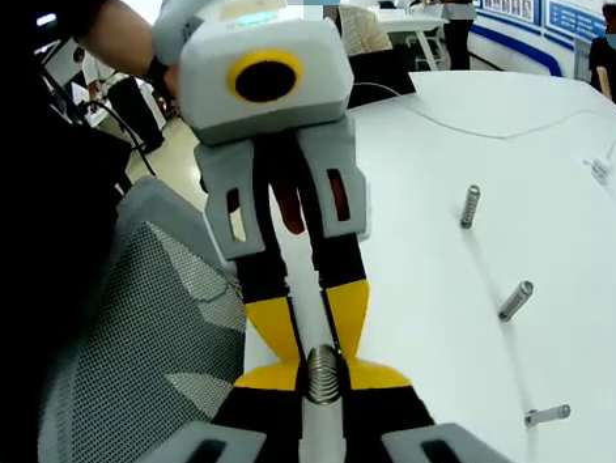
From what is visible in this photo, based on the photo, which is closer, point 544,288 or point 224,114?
point 224,114

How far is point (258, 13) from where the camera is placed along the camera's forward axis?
0.072 m

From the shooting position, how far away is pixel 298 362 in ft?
0.353

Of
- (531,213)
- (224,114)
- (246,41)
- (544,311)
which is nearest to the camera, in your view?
(246,41)

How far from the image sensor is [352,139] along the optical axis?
5.18 inches

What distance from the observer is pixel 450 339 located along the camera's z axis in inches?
8.53

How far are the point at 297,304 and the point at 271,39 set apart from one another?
0.251 metres

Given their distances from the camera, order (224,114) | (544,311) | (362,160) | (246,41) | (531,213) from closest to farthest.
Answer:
(246,41) < (224,114) < (544,311) < (531,213) < (362,160)

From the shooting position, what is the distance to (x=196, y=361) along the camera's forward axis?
0.259 metres

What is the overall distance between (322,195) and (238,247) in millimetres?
46

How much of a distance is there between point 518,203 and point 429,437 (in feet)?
1.187

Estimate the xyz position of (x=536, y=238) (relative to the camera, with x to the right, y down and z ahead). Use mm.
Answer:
(277, 9, 251)

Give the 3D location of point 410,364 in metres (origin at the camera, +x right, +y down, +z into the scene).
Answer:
(0.090, 0.119, 0.214)

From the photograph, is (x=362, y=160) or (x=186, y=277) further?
(x=362, y=160)

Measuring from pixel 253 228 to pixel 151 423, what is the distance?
0.231m

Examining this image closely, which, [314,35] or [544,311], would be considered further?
[544,311]

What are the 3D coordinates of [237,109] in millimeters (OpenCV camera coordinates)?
(-29, -49, 101)

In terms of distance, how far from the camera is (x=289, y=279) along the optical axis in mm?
305

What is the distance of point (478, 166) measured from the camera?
35.1 cm

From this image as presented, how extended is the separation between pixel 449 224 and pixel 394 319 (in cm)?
13.9

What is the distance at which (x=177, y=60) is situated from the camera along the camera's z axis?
0.311 ft

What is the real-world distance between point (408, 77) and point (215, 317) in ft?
2.013

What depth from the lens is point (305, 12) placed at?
72 mm
